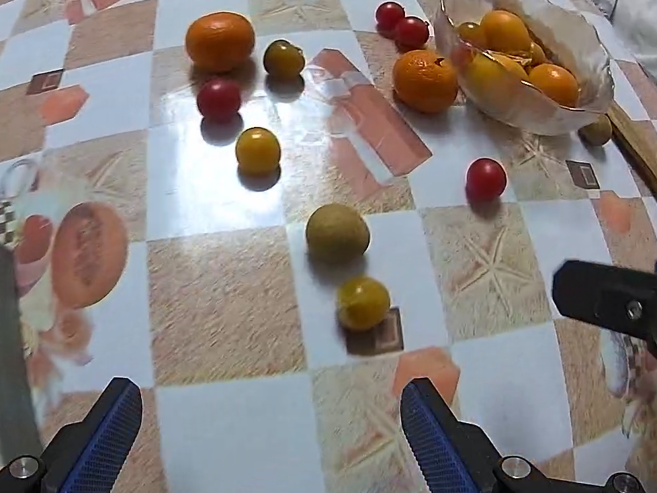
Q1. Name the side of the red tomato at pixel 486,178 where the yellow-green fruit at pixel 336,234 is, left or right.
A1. Left.

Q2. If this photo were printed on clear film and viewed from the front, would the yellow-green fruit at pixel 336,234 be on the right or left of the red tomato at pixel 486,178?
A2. Left.

